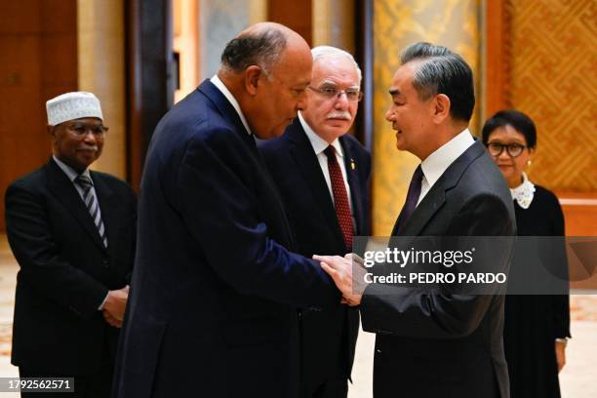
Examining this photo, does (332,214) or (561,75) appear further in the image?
(561,75)

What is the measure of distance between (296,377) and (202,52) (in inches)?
733

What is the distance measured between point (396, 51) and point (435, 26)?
19.9 inches

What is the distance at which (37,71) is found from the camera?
25.4 metres

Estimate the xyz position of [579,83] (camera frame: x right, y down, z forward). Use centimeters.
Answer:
(271, -111, 1611)

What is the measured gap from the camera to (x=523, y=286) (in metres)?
7.32

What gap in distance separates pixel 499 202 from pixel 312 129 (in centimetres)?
248

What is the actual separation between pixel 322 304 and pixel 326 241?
53.9 inches

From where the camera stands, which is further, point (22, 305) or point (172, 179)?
point (22, 305)

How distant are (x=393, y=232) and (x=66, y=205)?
1978mm

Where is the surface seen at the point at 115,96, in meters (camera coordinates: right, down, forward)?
(-1.94, -1.09, 17.75)

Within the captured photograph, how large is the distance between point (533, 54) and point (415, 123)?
11.6 metres

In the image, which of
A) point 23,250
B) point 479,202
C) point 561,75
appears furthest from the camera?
point 561,75

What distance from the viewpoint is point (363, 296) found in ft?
16.0

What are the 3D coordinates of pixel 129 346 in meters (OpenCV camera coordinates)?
(-0.49, 0.43, 4.89)

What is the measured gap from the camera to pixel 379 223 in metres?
16.8

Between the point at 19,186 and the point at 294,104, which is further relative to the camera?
the point at 19,186

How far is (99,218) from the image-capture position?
6.95 metres

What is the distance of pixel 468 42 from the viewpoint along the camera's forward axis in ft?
52.1

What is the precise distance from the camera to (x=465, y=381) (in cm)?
470

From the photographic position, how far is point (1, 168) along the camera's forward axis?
84.0 ft

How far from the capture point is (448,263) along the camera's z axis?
459 centimetres

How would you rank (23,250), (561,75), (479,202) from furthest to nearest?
1. (561,75)
2. (23,250)
3. (479,202)
